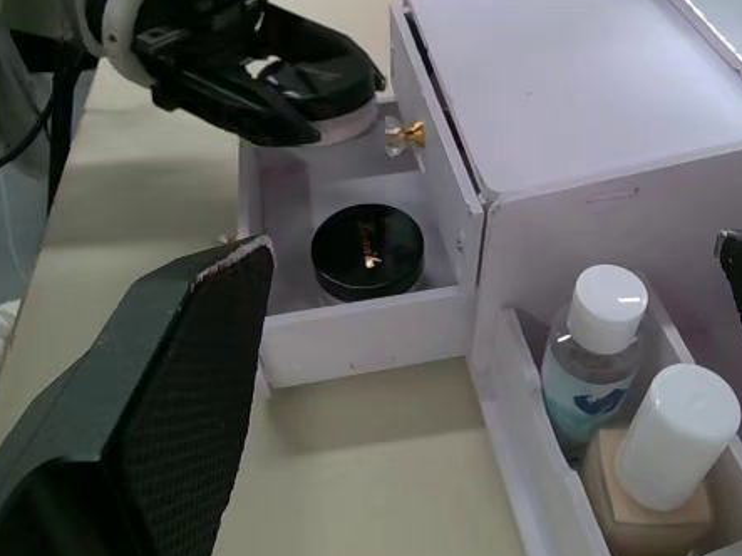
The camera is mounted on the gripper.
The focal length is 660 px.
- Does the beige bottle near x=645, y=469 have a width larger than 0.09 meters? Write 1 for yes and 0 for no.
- 0
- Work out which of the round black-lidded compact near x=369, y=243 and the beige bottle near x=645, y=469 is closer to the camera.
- the beige bottle
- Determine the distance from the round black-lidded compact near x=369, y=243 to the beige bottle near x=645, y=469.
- 0.162 meters
